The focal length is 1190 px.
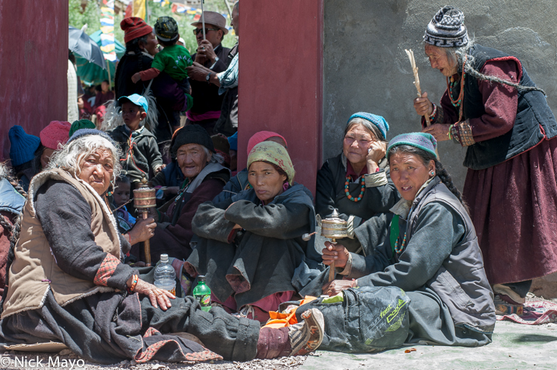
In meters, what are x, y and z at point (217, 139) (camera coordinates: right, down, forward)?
(-0.61, -0.46, 11.88)

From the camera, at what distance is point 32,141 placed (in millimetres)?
10359

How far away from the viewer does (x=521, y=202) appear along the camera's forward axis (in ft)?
29.0

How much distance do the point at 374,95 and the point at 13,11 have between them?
3.38m

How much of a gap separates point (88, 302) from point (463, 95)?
11.9ft

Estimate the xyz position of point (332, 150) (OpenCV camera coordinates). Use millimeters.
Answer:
(494, -311, 10812)

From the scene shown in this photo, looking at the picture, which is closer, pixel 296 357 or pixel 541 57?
pixel 296 357

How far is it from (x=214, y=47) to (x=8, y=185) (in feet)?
23.4

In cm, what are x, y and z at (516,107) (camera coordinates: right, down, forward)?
(176, -57, 878)

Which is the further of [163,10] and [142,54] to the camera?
[163,10]

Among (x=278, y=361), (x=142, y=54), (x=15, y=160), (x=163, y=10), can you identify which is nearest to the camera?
(x=278, y=361)

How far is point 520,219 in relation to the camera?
8.77m

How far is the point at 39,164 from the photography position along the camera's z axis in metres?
10.4

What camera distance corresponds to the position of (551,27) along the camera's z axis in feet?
33.4

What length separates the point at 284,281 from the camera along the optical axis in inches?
328

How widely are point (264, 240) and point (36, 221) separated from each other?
211cm

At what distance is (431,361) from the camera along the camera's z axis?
681cm

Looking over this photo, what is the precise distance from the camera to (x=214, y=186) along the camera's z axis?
9.87 metres

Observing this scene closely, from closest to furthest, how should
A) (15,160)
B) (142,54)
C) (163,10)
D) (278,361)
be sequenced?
(278,361) < (15,160) < (142,54) < (163,10)

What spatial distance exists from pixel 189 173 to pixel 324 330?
3.36 metres

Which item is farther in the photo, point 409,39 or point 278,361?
point 409,39

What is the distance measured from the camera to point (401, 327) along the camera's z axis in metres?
7.18

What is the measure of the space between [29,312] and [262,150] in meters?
2.63
